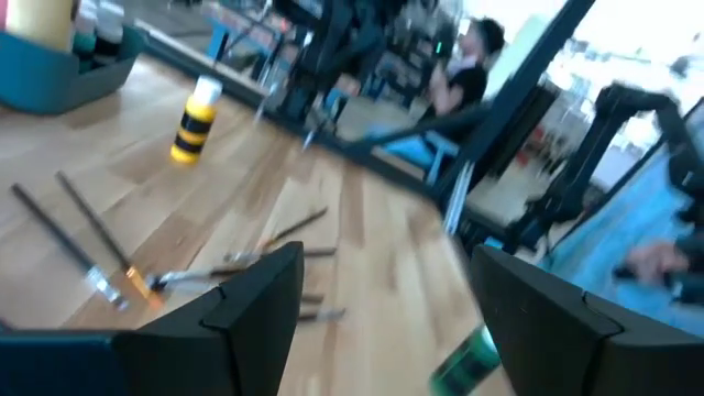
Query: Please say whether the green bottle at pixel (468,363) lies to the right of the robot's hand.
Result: Yes.
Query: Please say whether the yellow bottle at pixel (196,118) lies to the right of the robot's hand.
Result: No.
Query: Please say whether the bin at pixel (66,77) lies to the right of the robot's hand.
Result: No.
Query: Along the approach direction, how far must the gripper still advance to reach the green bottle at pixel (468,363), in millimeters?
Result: 145 mm.
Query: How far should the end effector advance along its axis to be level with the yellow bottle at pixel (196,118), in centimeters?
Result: 31.9 cm.
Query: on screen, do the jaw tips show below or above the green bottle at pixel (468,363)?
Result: Above.
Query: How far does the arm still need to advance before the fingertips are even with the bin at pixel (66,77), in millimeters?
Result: 279 mm.
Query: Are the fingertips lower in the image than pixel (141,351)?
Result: No.
